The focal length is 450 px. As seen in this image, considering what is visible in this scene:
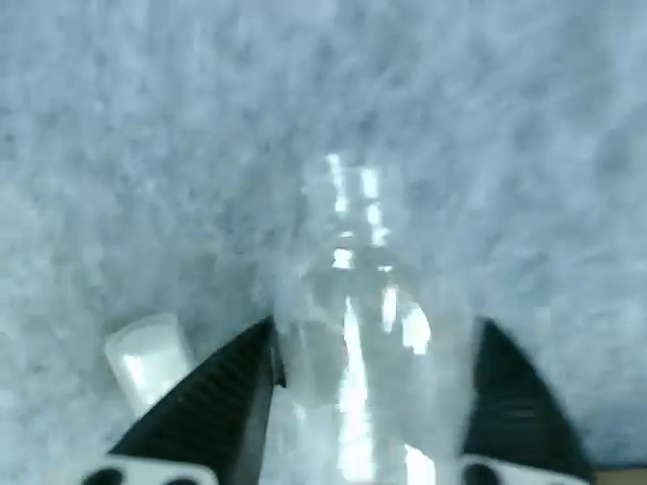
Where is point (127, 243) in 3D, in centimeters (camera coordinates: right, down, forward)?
(-5.1, 0.0, 11.1)

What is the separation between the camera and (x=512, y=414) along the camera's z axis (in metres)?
0.09

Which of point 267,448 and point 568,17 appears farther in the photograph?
point 267,448

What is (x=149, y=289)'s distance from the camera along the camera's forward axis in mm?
116

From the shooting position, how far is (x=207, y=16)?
0.302ft

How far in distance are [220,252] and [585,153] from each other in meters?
0.09

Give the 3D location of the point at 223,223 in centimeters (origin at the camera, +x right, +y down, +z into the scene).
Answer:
(-2.7, -0.5, 10.9)

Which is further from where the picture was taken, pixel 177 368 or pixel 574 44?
pixel 177 368

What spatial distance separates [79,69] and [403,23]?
6.8cm

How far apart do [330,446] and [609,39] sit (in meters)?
0.13

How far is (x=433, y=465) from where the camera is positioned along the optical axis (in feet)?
0.46

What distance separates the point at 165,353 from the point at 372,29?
9.3cm

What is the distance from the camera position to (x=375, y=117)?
100 millimetres

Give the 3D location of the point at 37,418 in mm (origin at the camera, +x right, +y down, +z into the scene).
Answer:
(-86, 51, 132)

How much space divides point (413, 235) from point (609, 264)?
50 millimetres

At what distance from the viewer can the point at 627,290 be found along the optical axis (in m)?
0.12

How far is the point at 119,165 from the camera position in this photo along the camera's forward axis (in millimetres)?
104

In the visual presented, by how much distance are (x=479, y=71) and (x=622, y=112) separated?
0.03m

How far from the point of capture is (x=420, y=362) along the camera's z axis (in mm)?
126

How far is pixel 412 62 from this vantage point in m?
0.10

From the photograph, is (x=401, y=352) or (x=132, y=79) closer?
(x=132, y=79)
